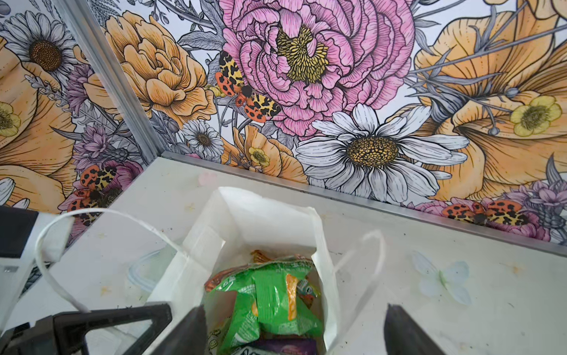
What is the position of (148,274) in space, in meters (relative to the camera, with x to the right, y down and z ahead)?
(-0.272, 0.184, 0.525)

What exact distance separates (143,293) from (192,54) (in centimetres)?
45.6

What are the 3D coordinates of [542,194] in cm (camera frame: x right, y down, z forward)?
(48.2, 2.9, 44.1)

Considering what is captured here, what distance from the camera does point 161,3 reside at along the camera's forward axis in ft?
1.576

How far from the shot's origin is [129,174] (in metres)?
0.759

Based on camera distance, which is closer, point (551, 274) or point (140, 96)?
point (551, 274)

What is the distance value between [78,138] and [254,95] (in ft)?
1.416

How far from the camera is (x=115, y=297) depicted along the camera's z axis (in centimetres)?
50.0

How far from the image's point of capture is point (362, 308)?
44.3cm

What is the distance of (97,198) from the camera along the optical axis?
0.684 meters

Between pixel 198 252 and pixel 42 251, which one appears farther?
pixel 198 252

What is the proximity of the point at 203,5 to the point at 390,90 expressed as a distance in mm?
359

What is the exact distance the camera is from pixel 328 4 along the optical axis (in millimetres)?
377

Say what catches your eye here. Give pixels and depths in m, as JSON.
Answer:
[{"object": "green packet", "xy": [274, 296], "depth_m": 0.261}]

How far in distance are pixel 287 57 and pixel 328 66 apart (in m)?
0.077

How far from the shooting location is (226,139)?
672mm

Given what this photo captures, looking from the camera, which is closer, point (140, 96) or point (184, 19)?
point (184, 19)

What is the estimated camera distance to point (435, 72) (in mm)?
378
